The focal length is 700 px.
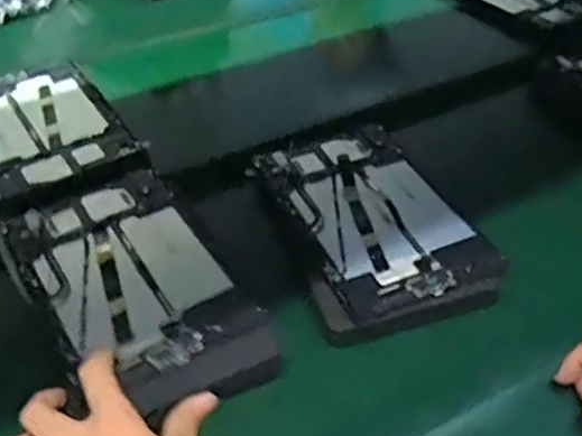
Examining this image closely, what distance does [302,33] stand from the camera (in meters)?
1.34

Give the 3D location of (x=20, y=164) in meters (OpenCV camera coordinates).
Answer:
(-0.273, -0.054, 0.716)

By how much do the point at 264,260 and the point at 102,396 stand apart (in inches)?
7.65

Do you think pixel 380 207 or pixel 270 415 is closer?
pixel 270 415

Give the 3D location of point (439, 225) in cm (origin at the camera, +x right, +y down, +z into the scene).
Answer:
(13.5, 0.7, 62.7)

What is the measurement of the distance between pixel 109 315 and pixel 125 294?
0.082 feet

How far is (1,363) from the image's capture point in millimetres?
534

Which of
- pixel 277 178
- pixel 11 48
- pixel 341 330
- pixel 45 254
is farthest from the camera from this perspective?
pixel 11 48

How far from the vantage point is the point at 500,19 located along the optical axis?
0.99 metres

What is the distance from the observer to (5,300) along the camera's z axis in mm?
585

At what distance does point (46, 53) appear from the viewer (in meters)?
1.04

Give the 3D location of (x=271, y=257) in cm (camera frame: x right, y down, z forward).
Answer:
(-1.6, 3.4, 61.0)

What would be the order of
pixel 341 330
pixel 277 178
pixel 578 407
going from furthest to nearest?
pixel 277 178
pixel 341 330
pixel 578 407

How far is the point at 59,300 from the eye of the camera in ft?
1.90

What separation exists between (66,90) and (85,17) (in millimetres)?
281

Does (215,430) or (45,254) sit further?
(45,254)

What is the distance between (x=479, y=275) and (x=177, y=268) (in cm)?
25.5

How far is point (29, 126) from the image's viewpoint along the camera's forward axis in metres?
0.77

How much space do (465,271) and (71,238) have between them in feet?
1.14

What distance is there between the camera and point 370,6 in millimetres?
1242

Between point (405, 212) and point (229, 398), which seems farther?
point (405, 212)

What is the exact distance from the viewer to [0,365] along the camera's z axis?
532 mm

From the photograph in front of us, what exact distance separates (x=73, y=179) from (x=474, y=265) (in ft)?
1.28
